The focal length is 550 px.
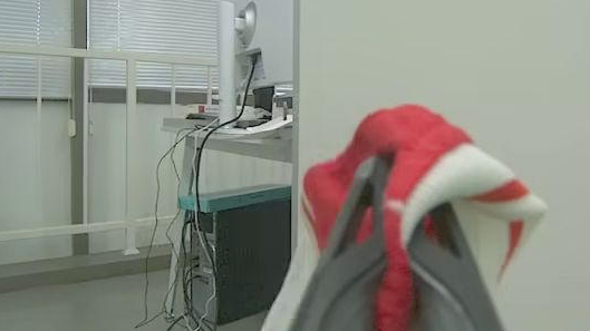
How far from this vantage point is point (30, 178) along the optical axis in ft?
7.966

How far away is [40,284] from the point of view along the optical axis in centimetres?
246.7

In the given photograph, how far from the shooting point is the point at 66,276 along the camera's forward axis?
2.447 m

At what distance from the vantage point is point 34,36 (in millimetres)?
2470

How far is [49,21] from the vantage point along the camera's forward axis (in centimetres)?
243.4

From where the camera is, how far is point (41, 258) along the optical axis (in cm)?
252.8
